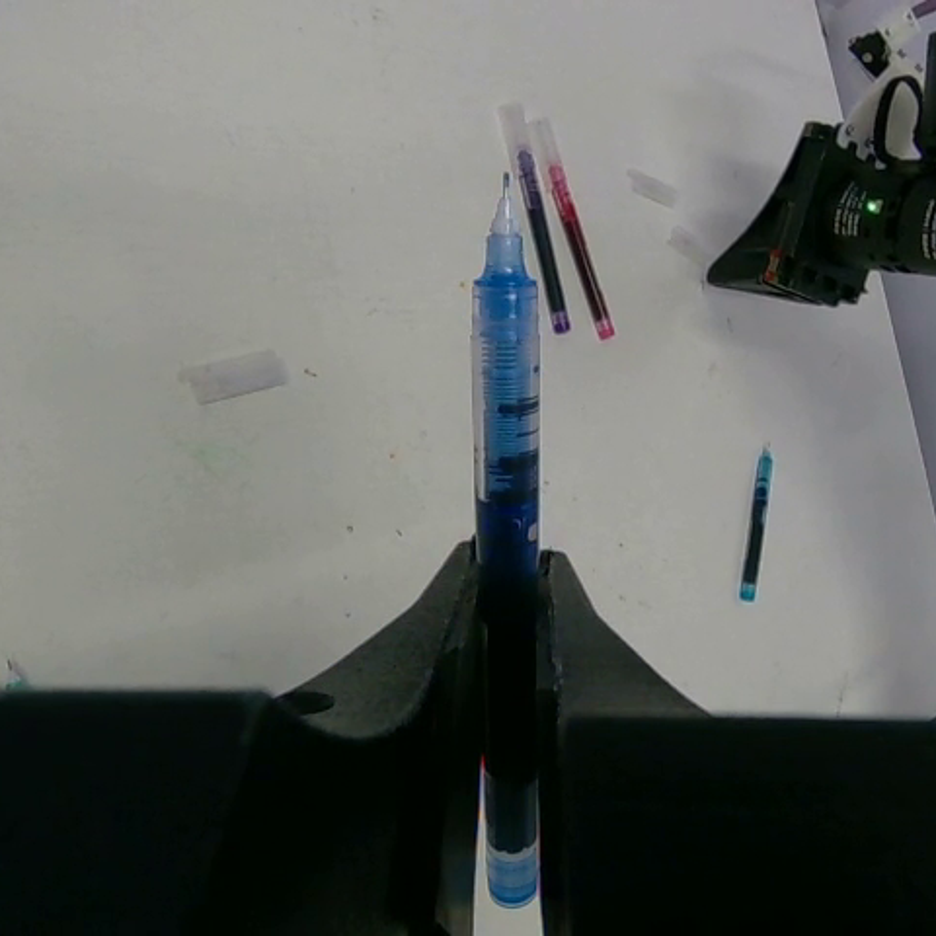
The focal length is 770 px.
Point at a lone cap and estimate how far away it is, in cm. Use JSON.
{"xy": [236, 377], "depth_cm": 33.7}
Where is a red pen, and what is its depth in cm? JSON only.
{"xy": [582, 264], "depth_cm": 48.1}
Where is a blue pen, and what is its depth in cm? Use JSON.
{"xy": [507, 431], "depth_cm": 10.8}
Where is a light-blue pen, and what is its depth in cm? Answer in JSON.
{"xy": [757, 523], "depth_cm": 55.4}
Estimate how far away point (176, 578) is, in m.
0.310
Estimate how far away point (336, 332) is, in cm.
37.1
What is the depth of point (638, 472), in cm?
49.0
